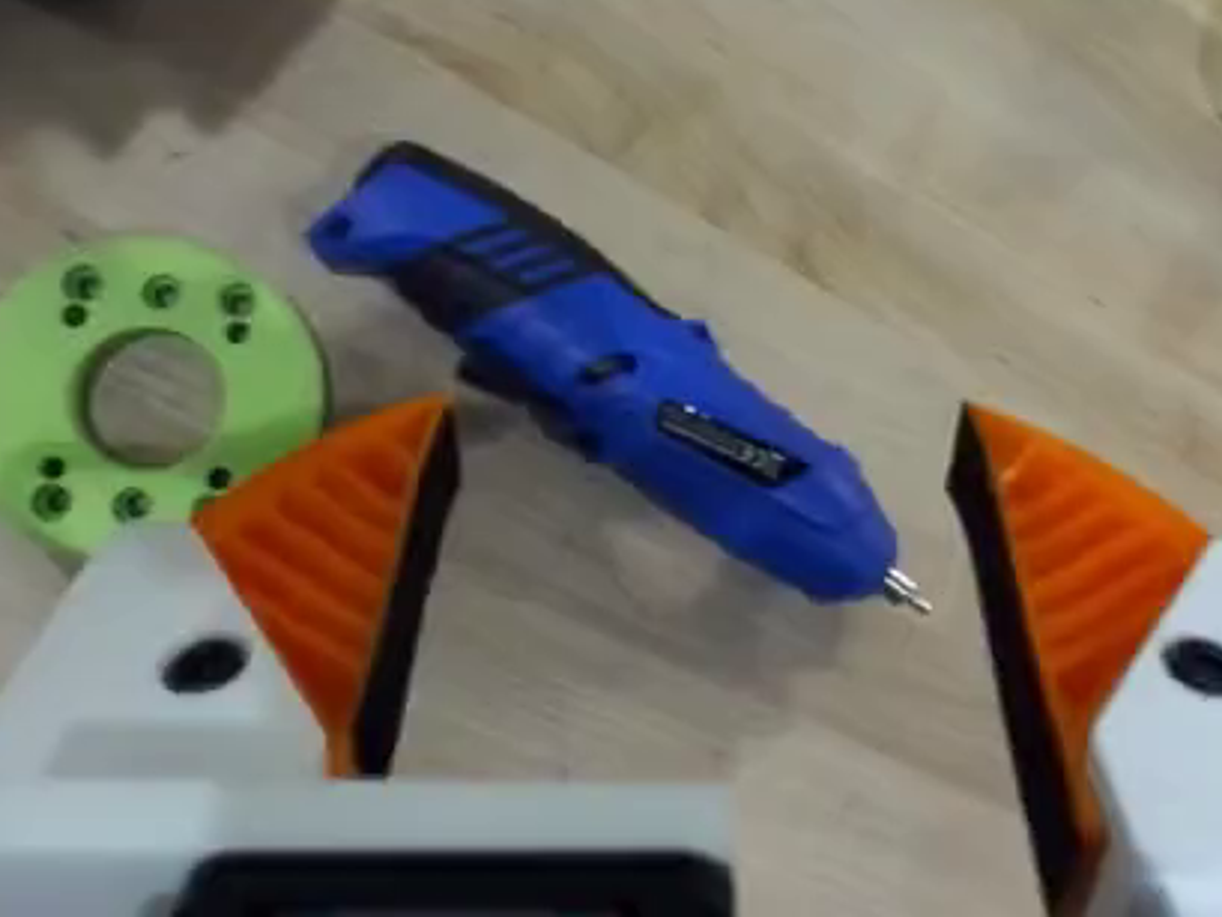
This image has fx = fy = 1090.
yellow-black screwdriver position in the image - Not in view.
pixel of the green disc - (147, 395)
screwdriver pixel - (608, 395)
